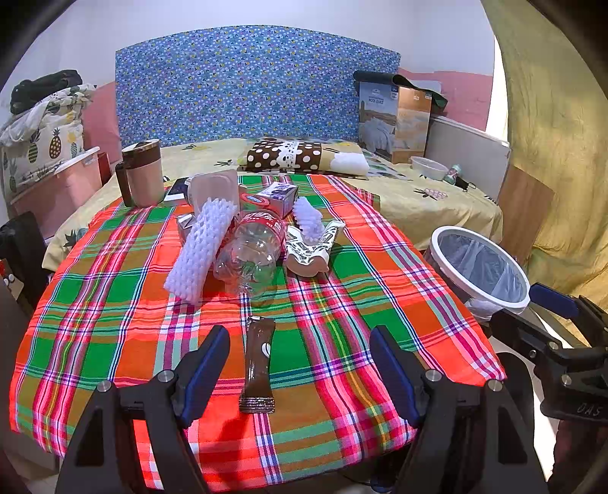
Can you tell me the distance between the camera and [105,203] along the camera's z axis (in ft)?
1.889

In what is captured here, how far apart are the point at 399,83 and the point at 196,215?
1.291 metres

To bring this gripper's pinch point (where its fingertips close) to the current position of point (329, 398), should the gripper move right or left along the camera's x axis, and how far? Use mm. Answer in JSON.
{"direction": "right", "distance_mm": 22}

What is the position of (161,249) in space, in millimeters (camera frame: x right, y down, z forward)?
(-203, -27, 296)

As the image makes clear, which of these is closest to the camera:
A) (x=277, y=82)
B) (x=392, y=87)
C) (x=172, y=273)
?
(x=172, y=273)

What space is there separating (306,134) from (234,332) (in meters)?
1.521

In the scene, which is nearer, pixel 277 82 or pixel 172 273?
pixel 172 273

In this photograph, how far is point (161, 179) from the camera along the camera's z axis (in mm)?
416

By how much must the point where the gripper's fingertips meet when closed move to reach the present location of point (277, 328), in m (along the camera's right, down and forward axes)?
(-0.022, 0.023, 0.084)

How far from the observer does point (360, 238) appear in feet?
1.165

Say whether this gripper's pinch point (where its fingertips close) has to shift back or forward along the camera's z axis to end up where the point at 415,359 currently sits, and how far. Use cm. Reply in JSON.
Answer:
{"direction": "back", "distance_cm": 4.8}

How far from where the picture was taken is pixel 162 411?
0.053m

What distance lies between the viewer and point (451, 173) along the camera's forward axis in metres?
1.044

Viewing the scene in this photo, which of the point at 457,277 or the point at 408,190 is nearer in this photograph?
the point at 457,277

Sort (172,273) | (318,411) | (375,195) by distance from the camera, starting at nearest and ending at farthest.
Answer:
(318,411) < (172,273) < (375,195)

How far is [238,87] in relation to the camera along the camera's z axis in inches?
42.26

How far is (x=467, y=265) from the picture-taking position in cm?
45.7

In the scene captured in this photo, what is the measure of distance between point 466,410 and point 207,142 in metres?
1.549

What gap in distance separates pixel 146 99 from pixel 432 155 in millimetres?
1852

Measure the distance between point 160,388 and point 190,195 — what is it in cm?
23.5

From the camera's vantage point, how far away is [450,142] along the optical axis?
3.492ft

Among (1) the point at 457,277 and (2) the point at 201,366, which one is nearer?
(2) the point at 201,366

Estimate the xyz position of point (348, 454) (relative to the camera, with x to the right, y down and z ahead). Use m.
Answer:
(0.033, 0.129, 0.122)

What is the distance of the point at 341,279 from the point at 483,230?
97.7cm

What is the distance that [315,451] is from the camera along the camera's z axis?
4.89 inches

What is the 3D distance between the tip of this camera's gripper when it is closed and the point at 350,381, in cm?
8.3

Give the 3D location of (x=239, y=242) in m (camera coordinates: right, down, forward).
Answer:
(-0.065, -0.026, 0.240)
